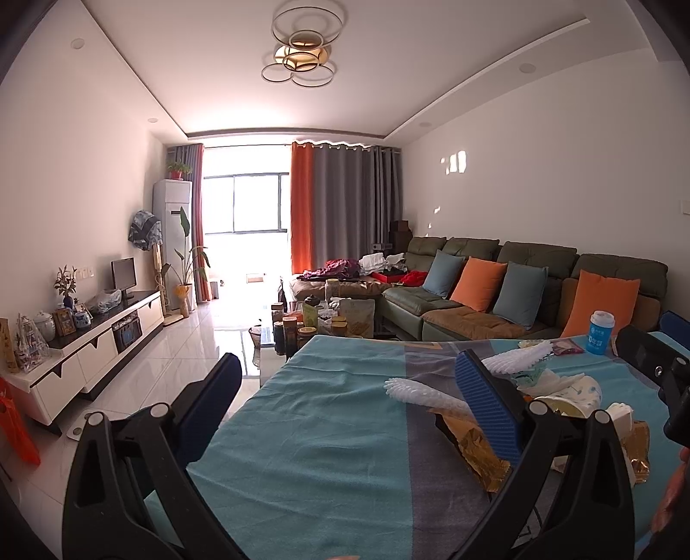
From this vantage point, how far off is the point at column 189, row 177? Approximately 305.3 cm.
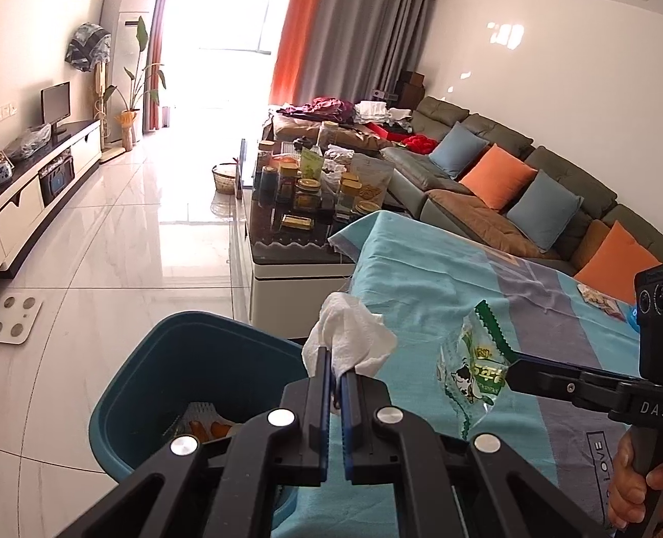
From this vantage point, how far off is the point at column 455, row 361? Approximately 17.5 cm.
